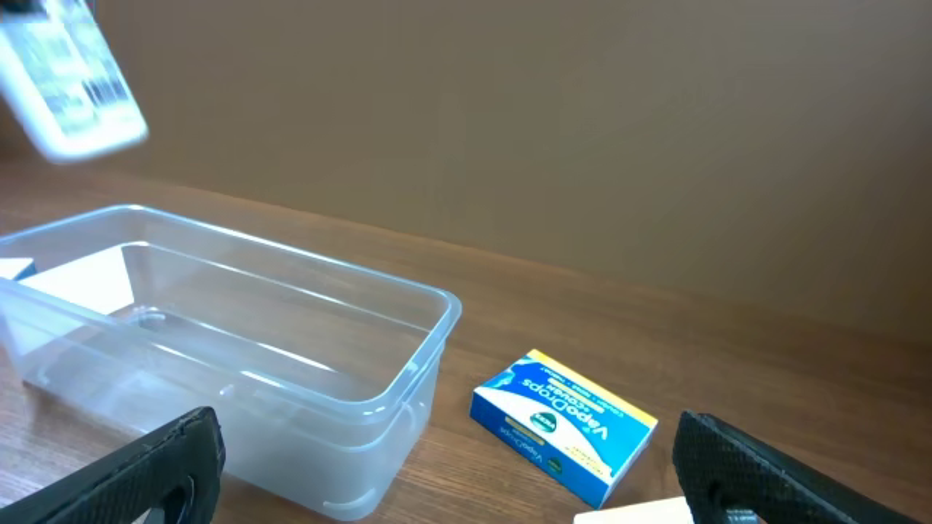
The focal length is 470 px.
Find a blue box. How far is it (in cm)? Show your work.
Position in the image: (558, 417)
Edge pixels: (501, 373), (629, 466)
Size in pixels = √((629 − 501)² + (466 − 373)²) = 158 px
True size ≈ 11.0 cm
Depth = focal length × true size / size in pixels = 470 × 11.0 / 158 = 32.7 cm
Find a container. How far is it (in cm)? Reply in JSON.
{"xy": [176, 315], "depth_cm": 42.7}
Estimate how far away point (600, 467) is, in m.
0.300
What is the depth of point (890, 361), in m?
0.509
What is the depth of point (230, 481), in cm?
28.8
